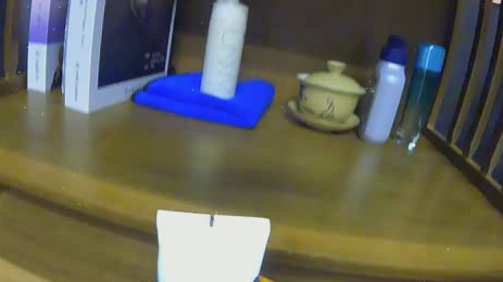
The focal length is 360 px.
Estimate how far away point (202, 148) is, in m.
0.30
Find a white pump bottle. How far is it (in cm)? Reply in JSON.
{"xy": [228, 11], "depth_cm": 38.0}
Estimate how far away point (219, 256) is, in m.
0.13
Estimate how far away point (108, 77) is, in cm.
36.0
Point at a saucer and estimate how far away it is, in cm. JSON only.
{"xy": [315, 123], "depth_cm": 37.7}
